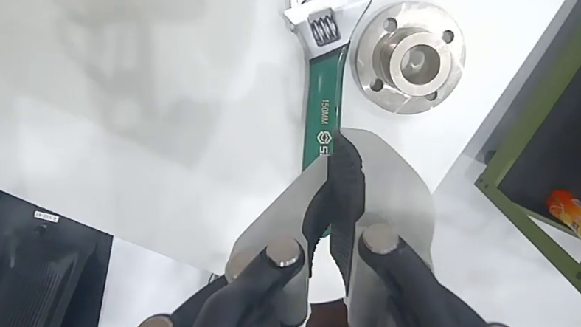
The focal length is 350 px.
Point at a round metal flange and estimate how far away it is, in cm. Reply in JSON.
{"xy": [410, 50], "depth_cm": 16.9}
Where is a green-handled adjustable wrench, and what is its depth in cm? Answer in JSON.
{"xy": [324, 23], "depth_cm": 17.1}
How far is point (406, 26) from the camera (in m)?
0.17
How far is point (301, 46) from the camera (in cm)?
18.3
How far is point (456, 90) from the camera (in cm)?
19.3
